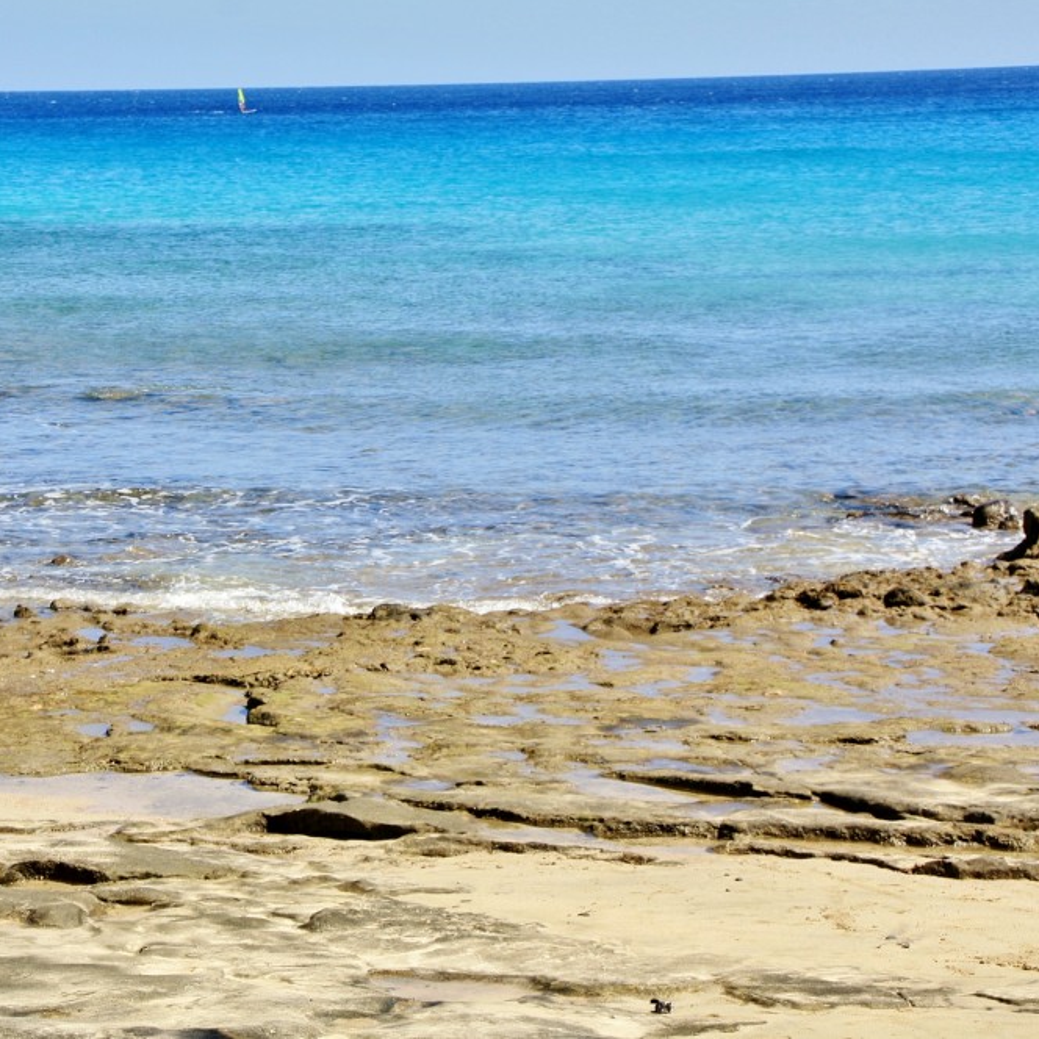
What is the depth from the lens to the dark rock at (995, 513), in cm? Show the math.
Edges: (970, 515), (1021, 517)
Actual span across the view ≈ 37.8 cm
Apparent span = √((1021 − 970)² + (517 − 515)²) = 51 px
Focal length ≈ 3850 px
Depth = focal length × actual span / apparent span = 3850 × 37.8 / 51 = 2853.5 cm
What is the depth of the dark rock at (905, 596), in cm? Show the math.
Edges: (882, 599), (925, 596)
Actual span across the view ≈ 26.6 cm
Apparent span = √((925 − 882)² + (599 − 596)²) = 43 px
Depth = focal length × actual span / apparent span = 3850 × 26.6 / 43 = 2381.6 cm
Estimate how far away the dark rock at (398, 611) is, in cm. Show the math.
Edges: (369, 611), (424, 611)
Actual span across the view ≈ 33.1 cm
Apparent span = 424 − 369 = 55 px
Depth = focal length × actual span / apparent span = 3850 × 33.1 / 55 = 2317.0 cm
